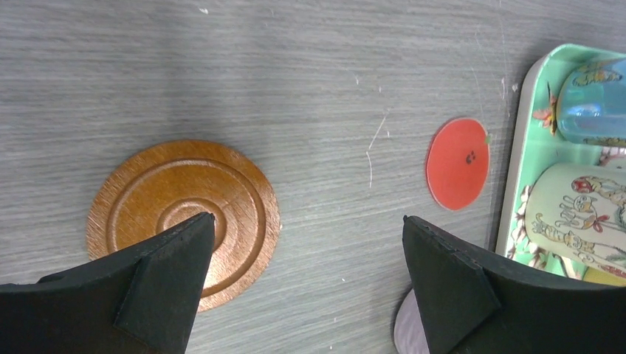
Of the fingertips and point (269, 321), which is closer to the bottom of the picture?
Point (269, 321) is closer to the bottom edge than the fingertips.
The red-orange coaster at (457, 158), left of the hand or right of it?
My answer: right.
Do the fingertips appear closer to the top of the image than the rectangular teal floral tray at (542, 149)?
Nope.
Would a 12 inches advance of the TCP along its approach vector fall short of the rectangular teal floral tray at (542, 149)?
Nope
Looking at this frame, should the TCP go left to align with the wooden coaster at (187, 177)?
Yep
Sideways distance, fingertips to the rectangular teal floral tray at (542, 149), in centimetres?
24.6 centimetres right or so.
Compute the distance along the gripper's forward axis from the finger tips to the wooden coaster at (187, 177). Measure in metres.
Roughly 0.038 metres ahead of the tips.
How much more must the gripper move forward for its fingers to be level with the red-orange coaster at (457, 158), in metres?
Still 0.118 metres.
